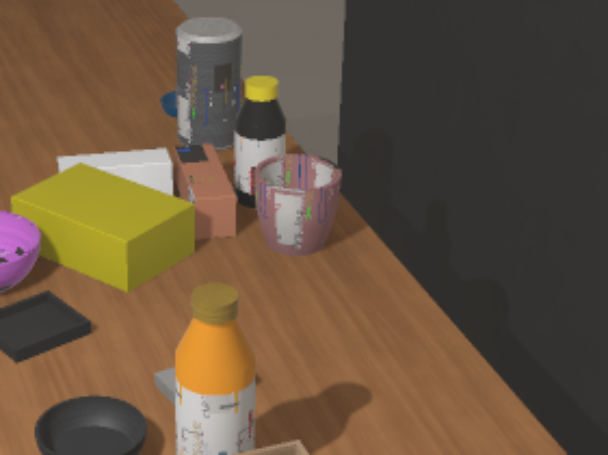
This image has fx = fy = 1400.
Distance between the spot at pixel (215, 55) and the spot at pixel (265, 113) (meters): 0.127 metres
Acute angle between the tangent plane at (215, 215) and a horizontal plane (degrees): 90°
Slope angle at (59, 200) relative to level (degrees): 1°
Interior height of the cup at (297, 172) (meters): 0.066 metres
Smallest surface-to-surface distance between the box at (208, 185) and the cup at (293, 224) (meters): 0.018 metres
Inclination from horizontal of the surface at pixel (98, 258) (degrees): 90°
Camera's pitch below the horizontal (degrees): 28°
